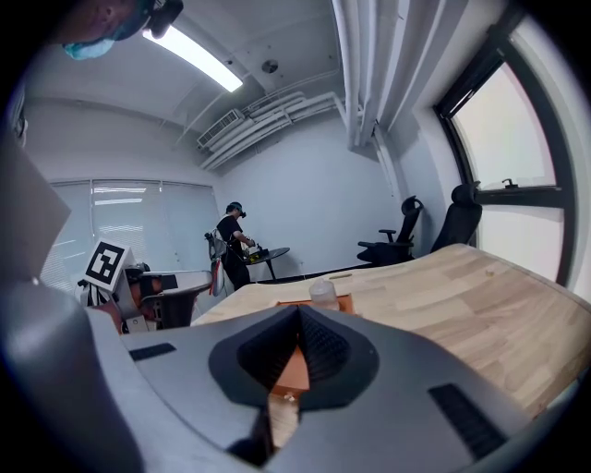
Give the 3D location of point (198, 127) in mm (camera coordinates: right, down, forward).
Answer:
(-1796, -1973, 1813)

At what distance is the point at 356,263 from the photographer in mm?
2157

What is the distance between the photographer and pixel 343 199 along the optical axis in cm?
206.6

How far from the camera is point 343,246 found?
7.182 feet

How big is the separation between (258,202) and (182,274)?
252.0 centimetres

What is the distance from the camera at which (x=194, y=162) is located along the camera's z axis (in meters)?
2.163

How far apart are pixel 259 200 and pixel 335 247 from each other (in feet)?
5.211

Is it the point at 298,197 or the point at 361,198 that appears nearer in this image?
the point at 361,198

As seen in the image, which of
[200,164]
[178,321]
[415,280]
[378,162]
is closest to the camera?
[178,321]

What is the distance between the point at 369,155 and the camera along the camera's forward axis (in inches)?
72.20

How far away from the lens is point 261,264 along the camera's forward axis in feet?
8.610

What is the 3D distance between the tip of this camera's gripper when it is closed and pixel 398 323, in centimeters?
36.3

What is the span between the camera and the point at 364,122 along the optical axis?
125.6 centimetres

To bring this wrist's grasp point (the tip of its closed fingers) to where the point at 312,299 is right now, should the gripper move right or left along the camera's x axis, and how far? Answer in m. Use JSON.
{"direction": "right", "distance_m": 0.045}

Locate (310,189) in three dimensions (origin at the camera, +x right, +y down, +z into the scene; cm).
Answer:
(21.5, -75.6, 220.6)

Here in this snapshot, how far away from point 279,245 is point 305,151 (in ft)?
5.614

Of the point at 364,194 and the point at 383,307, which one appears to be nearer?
the point at 383,307

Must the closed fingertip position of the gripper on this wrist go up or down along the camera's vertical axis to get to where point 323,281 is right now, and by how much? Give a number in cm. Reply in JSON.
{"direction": "down", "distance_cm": 6.4}

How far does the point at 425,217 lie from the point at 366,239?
93.8 centimetres

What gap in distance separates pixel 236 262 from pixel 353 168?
2.104 metres

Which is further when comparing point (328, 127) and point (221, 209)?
point (221, 209)

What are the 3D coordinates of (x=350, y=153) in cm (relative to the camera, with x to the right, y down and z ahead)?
(82.6, -128.7, 192.0)

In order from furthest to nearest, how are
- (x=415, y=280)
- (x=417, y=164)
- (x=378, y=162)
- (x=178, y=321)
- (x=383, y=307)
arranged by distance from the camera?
(x=378, y=162) > (x=417, y=164) > (x=415, y=280) > (x=383, y=307) > (x=178, y=321)

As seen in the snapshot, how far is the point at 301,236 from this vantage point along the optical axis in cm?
238.1

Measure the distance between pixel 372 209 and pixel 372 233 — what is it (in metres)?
0.368

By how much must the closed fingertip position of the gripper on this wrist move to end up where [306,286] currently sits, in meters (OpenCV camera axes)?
(0.051, 0.207, 0.583)

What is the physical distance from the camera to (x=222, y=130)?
68.05 inches
